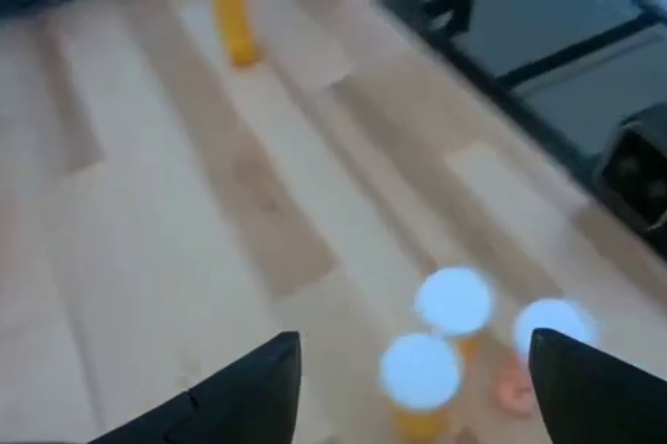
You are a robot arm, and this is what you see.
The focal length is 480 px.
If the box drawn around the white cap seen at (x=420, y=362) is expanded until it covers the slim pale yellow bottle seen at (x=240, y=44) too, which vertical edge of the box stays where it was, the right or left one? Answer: Right.
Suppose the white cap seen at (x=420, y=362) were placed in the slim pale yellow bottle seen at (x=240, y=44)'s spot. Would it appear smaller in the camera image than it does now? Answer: Yes.
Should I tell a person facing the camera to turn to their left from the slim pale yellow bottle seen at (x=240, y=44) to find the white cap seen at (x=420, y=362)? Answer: Yes.
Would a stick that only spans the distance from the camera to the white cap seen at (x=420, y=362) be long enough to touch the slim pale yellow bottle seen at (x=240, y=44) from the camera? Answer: No.
